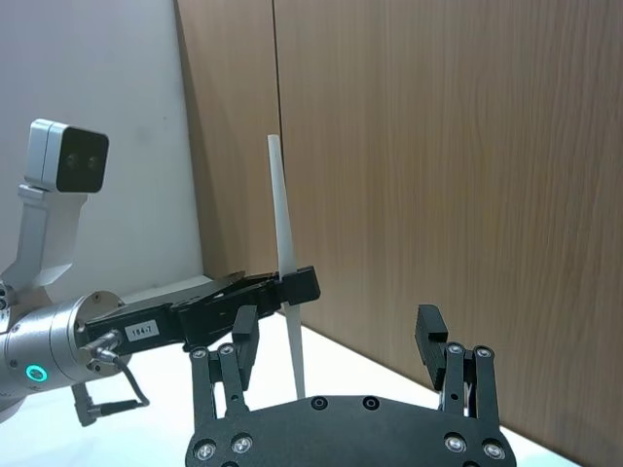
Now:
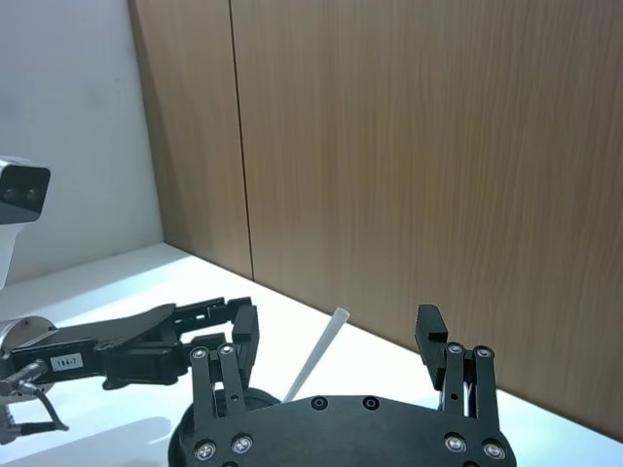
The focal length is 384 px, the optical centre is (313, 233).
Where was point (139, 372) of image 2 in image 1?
moved
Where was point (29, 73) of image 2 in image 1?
[86, 112]
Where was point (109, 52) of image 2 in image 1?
[159, 90]
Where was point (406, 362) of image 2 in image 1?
hidden
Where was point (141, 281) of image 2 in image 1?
hidden
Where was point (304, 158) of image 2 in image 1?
[348, 192]
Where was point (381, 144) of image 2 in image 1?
[432, 178]
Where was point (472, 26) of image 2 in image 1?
[538, 51]
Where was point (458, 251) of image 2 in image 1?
[522, 297]
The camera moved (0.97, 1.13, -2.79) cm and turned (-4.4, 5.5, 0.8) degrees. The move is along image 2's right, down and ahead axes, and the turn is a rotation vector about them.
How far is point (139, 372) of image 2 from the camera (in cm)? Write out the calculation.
In image 1: it moved, so can't triangulate
Depth ≈ 23.5 cm
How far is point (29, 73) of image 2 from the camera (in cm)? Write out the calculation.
In image 1: (86, 112)
Lens distortion: small
Corrected for the turn = (86, 112) rotated by (4.4, -5.5, -0.8) degrees = (23, 73)
Disparity in x = 23 - 29 = -6 px, too small to triangulate
Depth ≈ 73.3 cm
